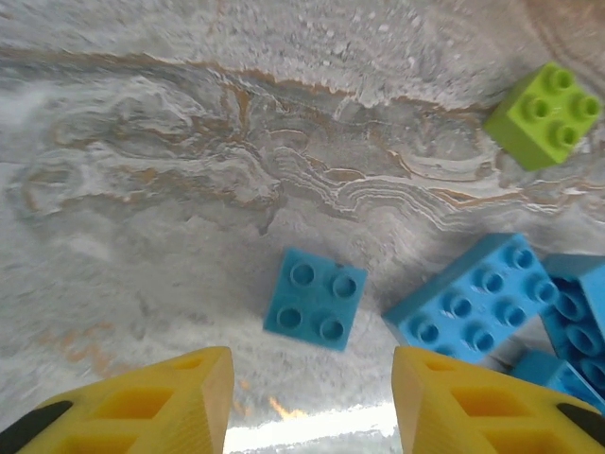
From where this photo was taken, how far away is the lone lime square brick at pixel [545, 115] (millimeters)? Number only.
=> 148
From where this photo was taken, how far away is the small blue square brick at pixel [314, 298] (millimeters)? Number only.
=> 136
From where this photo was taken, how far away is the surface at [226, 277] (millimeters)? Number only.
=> 152
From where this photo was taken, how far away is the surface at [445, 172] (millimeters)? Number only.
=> 165
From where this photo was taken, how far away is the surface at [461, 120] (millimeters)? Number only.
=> 167
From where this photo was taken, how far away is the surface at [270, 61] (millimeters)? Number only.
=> 157
